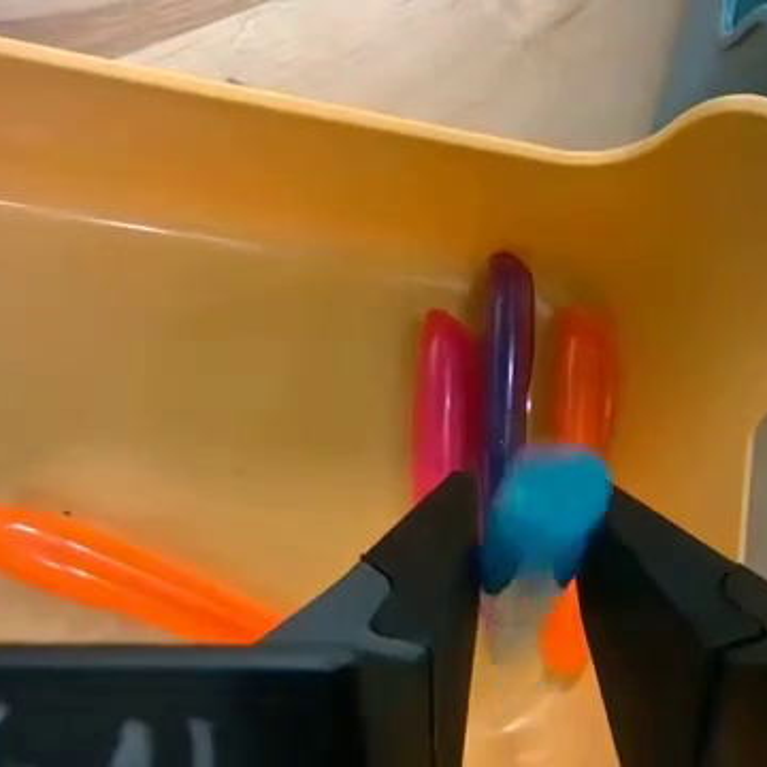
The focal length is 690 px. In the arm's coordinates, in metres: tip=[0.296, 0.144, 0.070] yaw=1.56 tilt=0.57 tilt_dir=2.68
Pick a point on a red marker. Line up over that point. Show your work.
Red marker: pixel (442, 405)
Going straight down, the gripper lands at: (447, 506)
Error right in the picture ≈ -0.003 m
Error up in the picture ≈ 0.023 m
Picture right, in the arm's axes = (cos(yaw), sin(yaw)) = (cos(1.56), sin(1.56)) = (0.011, 1.000)
Picture up, in the arm's axes = (-sin(yaw), cos(yaw)) = (-1.000, 0.011)
Move = error right * picture right + error up * picture up = -0.003 * (0.011, 1.000) + 0.023 * (-1.000, 0.011) = (-0.023, -0.003) m
Target = tip + move = (0.296, 0.144) + (-0.023, -0.003) = (0.273, 0.141) m
Distance to move = sqrt((-0.023)^2 + (-0.003)^2) = 0.023 m
Lined up to begin with (within 0.02 m)? 0.023 >= 0.02, so no
